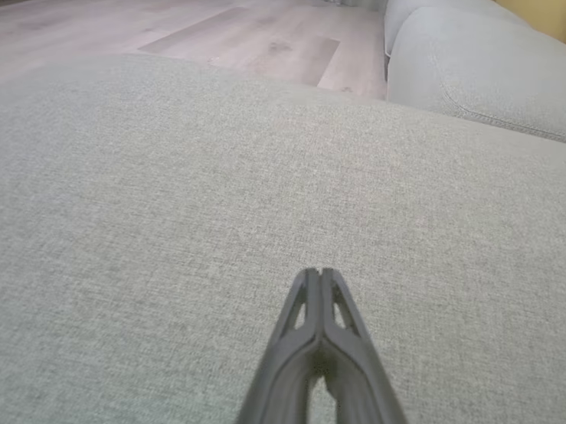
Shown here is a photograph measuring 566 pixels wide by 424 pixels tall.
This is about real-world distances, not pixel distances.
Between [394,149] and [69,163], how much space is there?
0.212m

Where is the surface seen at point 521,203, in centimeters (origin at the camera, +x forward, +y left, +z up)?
(23.7, -15.9, 0.7)

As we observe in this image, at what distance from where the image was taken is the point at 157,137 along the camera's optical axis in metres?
0.260

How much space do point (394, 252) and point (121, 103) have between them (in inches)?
9.27

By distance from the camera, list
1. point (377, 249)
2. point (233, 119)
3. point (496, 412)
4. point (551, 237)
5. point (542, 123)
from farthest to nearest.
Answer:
point (542, 123)
point (233, 119)
point (551, 237)
point (377, 249)
point (496, 412)

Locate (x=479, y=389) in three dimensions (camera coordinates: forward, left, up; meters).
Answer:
(0.135, -0.077, -0.070)

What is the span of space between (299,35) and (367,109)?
200.9cm

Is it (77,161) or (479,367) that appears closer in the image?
(479,367)

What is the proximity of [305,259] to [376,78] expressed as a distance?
1.724 metres

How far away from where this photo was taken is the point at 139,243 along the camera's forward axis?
18.0 cm

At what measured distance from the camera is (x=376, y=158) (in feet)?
0.869

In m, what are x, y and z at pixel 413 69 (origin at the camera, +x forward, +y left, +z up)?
(0.873, -0.302, 0.329)

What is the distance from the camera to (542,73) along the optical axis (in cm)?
66.6

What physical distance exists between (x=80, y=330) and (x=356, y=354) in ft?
0.389

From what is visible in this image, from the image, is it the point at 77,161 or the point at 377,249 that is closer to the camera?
the point at 377,249

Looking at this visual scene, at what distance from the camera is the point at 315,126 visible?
29.9 cm

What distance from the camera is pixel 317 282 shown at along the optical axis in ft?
0.311

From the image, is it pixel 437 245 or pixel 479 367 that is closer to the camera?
pixel 479 367

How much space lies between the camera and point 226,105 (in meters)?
0.317

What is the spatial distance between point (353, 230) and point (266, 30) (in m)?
2.180

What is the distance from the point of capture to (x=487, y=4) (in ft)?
5.280

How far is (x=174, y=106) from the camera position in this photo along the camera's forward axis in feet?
1.005

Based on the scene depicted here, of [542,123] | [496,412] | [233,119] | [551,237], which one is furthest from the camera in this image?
[542,123]
